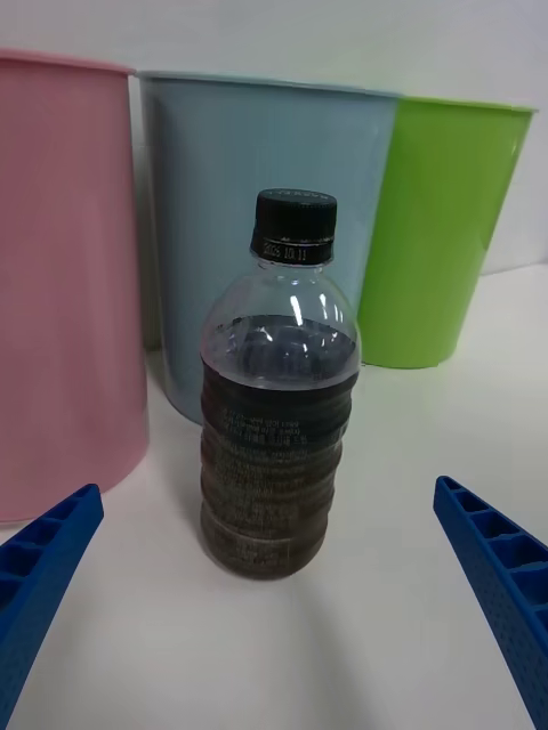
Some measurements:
Estimate the black cap's real width, not how big it looks in the image.
A: 0.3in
B: 0.6in
C: 2.1in
D: 1.1in
-> D: 1.1in
